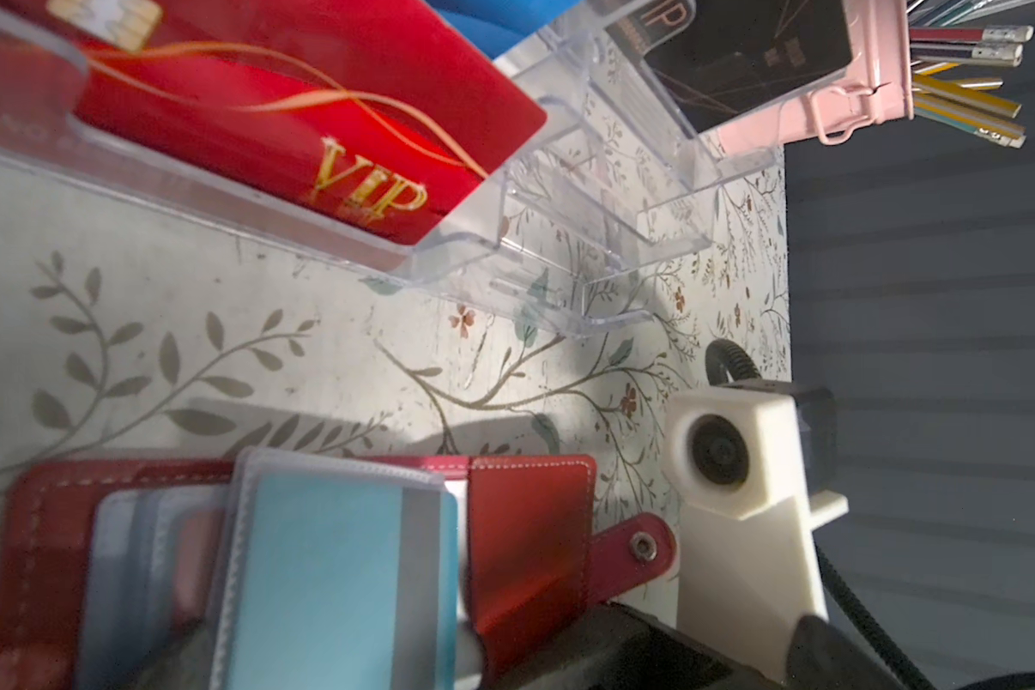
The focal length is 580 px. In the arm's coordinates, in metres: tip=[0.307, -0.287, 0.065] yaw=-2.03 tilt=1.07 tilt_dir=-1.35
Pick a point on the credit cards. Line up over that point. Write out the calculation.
Credit cards: pixel (326, 651)
Spot straight below the gripper: (354, 612)
Gap right in the image ≈ -0.005 m
Gap up in the image ≈ -0.006 m
Image right, in the arm's axes = (cos(yaw), sin(yaw)) = (cos(-2.03), sin(-2.03)) = (-0.443, -0.896)
Image up, in the arm's axes = (-sin(yaw), cos(yaw)) = (0.896, -0.443)
Move = gap right · image right + gap up · image up = -0.005 · (-0.443, -0.896) + (-0.006) · (0.896, -0.443) = (-0.003, 0.007) m
New position = tip + move = (0.307, -0.287) + (-0.003, 0.007) = (0.304, -0.280) m
Distance to move = √((-0.003)² + 0.007²) = 0.008 m
Lined up before the move (within 0.02 m)? 0.008 < 0.02, so yes
